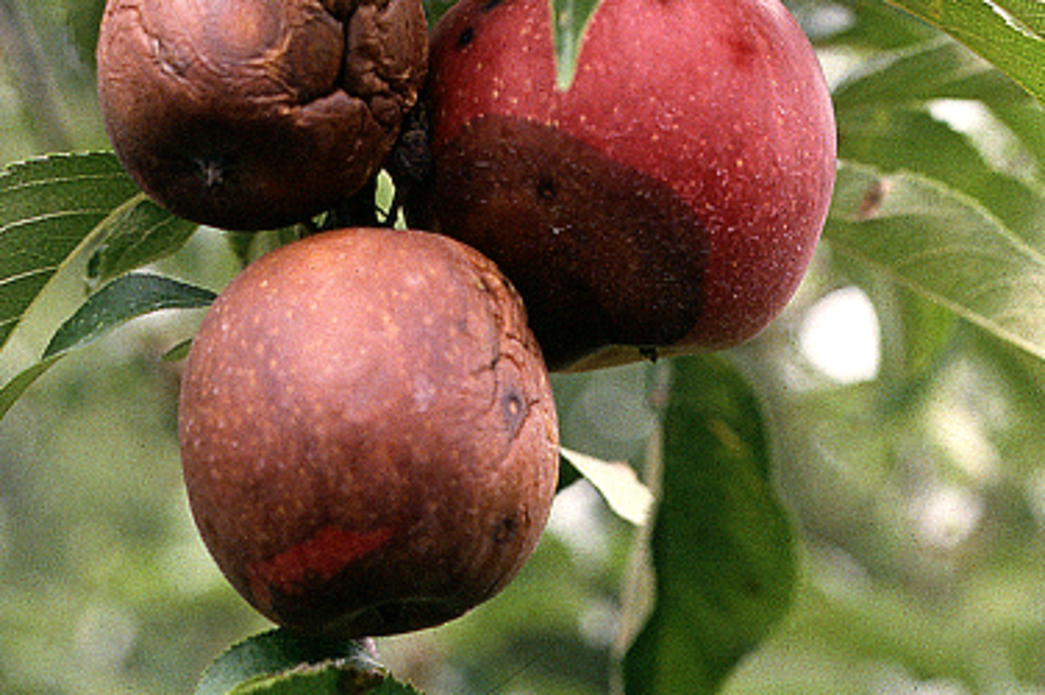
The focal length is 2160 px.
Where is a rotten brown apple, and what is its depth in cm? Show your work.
Position in the image: (368, 432)
Edge pixels: (368, 229), (368, 635)
Apparent span = 635 - 229 = 406 px
Real span ≈ 6.9 cm
Depth = focal length · real span / apparent span = 2160 · 6.9 / 406 = 36.7 cm
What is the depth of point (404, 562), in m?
0.36
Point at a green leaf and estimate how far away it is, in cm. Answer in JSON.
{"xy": [979, 37], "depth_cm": 42.5}
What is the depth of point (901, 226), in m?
0.55
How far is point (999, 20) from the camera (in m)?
0.42
